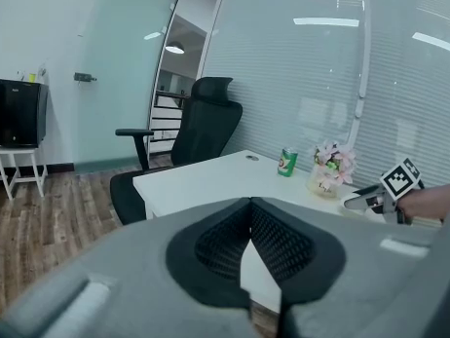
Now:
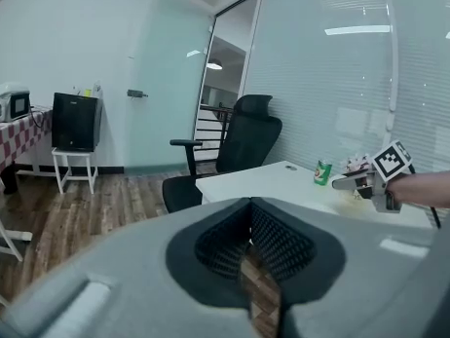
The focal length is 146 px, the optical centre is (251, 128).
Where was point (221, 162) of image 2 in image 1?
[176, 153]
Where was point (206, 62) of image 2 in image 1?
[165, 43]
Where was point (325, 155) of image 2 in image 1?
[288, 143]
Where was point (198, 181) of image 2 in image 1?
[136, 179]
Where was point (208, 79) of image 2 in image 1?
[167, 63]
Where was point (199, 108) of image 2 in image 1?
[154, 94]
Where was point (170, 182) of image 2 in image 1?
[120, 178]
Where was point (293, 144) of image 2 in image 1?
[254, 132]
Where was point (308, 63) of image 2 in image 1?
[273, 46]
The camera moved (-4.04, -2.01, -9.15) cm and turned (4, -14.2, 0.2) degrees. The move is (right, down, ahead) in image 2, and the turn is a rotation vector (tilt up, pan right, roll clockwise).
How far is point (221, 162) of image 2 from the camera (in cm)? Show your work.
In image 1: (176, 153)
Lens distortion: too large to triangulate
Depth: about 115.4 cm
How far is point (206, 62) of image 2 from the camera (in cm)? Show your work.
In image 1: (165, 43)
Lens distortion: too large to triangulate
Depth: about 197.6 cm
